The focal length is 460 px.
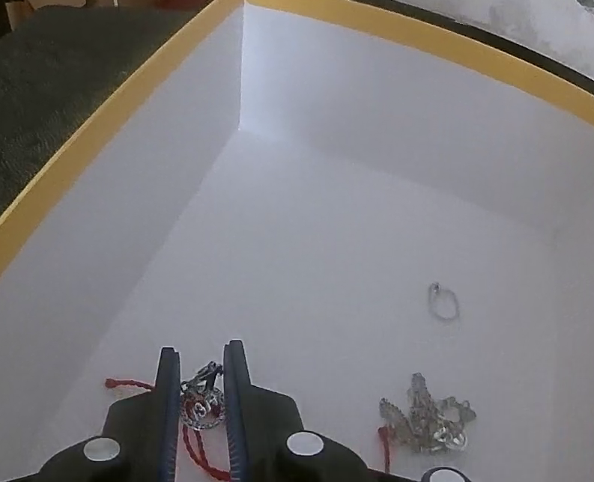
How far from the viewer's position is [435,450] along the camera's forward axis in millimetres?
194

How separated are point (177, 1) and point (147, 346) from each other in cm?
129.3

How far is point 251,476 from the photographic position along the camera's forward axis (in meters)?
0.074

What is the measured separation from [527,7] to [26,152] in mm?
1541

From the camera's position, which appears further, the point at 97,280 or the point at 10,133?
the point at 10,133

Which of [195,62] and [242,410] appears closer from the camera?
[242,410]

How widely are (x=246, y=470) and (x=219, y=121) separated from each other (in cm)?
21.5

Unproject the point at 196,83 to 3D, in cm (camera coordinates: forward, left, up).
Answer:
(20.9, 4.6, 7.6)

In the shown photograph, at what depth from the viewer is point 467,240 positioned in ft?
0.889

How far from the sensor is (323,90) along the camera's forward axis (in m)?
0.260

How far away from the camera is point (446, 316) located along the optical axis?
9.36 inches

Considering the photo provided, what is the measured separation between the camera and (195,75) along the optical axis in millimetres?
203

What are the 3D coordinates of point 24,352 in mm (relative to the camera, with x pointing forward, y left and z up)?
(133, 91, -39)

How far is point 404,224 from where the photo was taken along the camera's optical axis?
270mm

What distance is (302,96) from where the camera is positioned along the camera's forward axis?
0.269 meters

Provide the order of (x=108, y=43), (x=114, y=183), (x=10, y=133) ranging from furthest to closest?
(x=108, y=43)
(x=10, y=133)
(x=114, y=183)

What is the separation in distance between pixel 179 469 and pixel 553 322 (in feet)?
0.727
